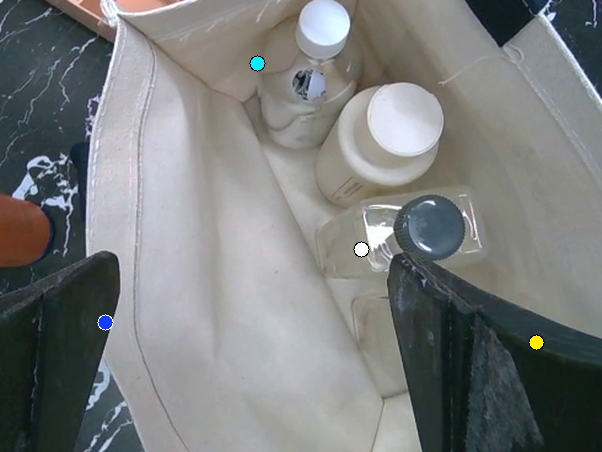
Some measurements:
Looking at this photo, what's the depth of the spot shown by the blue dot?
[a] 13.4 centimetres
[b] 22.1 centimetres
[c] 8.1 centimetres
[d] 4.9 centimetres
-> a
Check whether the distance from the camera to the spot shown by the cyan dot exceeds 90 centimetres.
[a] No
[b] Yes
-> a
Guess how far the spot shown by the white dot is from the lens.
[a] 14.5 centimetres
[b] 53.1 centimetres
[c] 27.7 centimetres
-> c
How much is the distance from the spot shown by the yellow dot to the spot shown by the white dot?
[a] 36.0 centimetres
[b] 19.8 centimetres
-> b
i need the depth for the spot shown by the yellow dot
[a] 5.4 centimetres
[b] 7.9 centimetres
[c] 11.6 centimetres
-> b
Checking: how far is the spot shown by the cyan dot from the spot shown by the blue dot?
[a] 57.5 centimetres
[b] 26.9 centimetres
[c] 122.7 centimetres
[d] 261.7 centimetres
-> b
